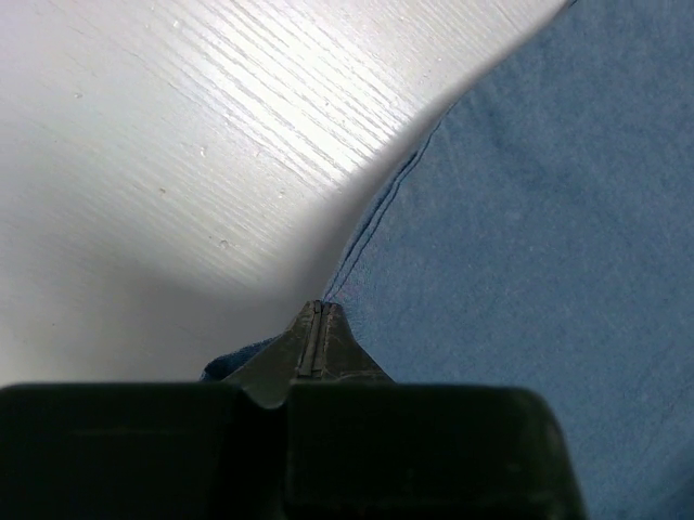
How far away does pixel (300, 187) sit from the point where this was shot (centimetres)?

19.6 centimeters.

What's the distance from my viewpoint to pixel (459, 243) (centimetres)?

22.3 centimeters.

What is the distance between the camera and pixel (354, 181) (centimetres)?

20.2 centimeters.

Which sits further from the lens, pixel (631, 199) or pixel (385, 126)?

Pixel (631, 199).

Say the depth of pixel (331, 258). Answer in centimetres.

20.7 centimeters.

